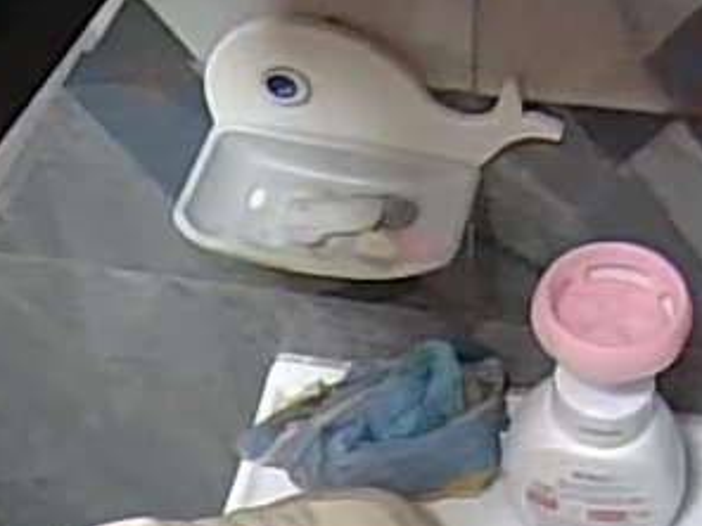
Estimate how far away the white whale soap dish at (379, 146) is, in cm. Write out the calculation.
Endpoints: (216, 43), (561, 139)
Physical size ≈ 15.6 cm
Size in pixels = √((561 - 216)² + (139 - 43)²) = 358 px
Focal length ≈ 1330 px
Distance from the camera = focal length × physical size / size in pixels = 1330 × 15.6 / 358 = 58.0 cm
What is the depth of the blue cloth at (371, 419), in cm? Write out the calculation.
Endpoints: (236, 444), (501, 444)
Physical size ≈ 13.5 cm
Size in pixels = 501 - 236 = 265 px
Distance from the camera = focal length × physical size / size in pixels = 1330 × 13.5 / 265 = 67.8 cm
